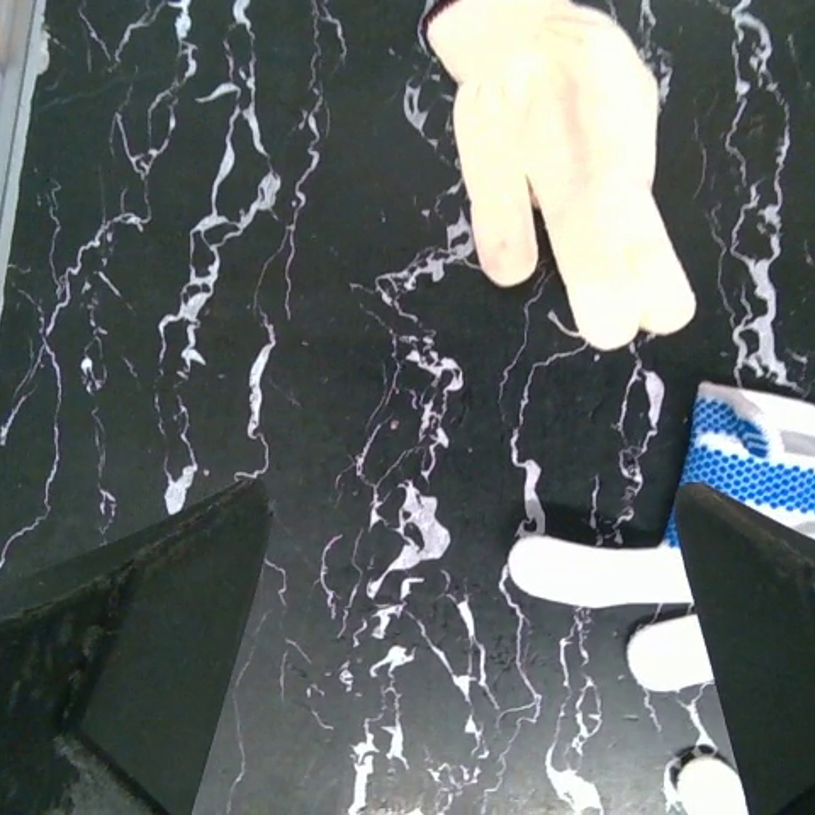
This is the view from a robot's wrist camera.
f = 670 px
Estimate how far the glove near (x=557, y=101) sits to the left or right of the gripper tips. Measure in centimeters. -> Looks like 4.0 cm to the right.
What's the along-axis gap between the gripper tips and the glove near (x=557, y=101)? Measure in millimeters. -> Still 248 mm.
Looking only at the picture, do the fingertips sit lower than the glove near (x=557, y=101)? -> Yes.
